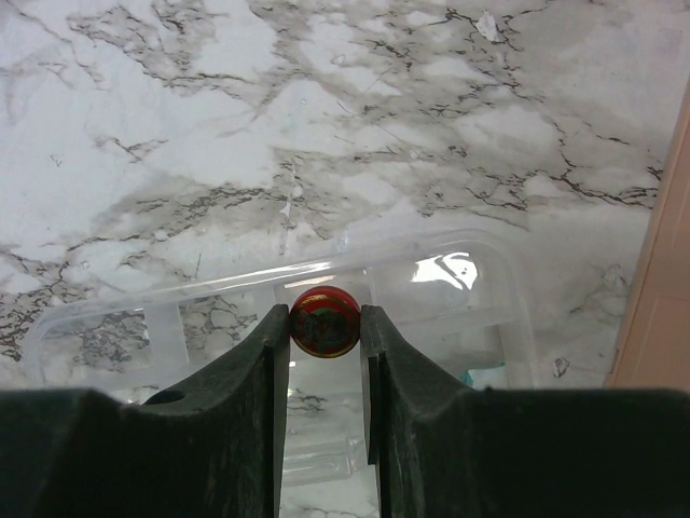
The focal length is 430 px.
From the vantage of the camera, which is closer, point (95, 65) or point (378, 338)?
point (378, 338)

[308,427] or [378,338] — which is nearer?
[378,338]

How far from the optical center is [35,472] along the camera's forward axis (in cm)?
3.0

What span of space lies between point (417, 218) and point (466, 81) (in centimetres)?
6.3

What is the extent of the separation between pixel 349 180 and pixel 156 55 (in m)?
0.107

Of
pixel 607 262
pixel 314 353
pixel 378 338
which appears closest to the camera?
pixel 378 338

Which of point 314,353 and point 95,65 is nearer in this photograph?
point 314,353

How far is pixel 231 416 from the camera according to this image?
6.3 centimetres

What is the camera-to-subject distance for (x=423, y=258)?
187 mm

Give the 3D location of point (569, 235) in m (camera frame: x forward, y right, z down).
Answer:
(0.182, 0.096, -0.011)

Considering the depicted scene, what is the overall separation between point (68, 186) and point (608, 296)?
249 millimetres

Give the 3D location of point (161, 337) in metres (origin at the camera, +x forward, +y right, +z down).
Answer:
(0.195, -0.086, 0.035)

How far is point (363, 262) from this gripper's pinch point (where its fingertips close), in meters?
0.045

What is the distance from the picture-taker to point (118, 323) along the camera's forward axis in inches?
7.74

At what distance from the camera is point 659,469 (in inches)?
1.21

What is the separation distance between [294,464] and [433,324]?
0.294ft

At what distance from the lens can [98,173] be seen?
196 mm

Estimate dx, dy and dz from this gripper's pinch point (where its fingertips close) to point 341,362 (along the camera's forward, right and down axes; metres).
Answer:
(0.041, 0.004, 0.027)

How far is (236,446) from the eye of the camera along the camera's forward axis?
0.063 m

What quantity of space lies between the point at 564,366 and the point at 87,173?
0.764 feet

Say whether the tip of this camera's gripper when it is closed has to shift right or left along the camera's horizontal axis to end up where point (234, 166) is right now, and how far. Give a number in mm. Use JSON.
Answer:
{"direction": "left", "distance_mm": 44}

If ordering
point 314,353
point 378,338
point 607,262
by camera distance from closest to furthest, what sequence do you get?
point 378,338 < point 314,353 < point 607,262

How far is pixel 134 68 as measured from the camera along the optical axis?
7.65 inches

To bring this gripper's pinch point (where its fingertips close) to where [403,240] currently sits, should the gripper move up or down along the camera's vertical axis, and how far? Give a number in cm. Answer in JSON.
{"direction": "up", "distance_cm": 2.7}

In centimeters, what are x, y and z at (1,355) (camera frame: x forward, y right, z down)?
(20.1, -16.6, 4.5)

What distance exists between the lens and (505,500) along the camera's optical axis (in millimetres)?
30

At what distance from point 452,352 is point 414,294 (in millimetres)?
30
